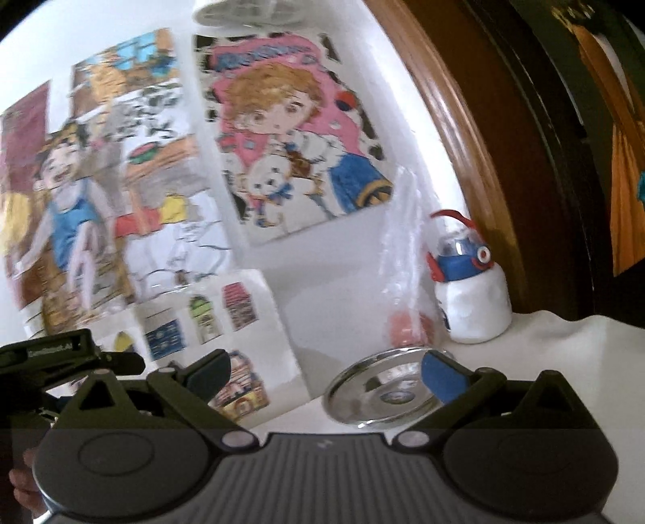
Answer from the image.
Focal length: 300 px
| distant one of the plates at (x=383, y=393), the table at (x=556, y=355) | The plates. |
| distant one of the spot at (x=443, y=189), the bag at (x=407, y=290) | The spot at (x=443, y=189). |
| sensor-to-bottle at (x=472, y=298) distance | 372 millimetres. |
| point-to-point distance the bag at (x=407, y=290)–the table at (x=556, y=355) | 213 millimetres. |
